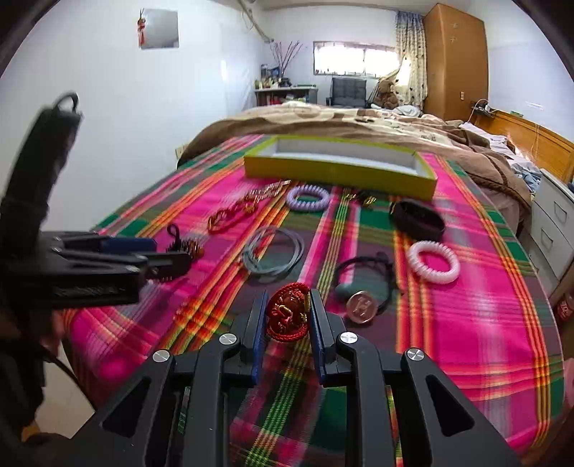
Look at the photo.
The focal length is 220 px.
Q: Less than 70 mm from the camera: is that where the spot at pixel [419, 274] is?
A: no
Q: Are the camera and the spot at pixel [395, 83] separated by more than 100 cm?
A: yes
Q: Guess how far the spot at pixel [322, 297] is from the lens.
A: 14.9 cm
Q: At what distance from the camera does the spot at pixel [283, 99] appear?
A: 243.7 cm
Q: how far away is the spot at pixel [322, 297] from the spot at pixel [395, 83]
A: 311.7 cm
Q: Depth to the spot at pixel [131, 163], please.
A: 116.0 cm
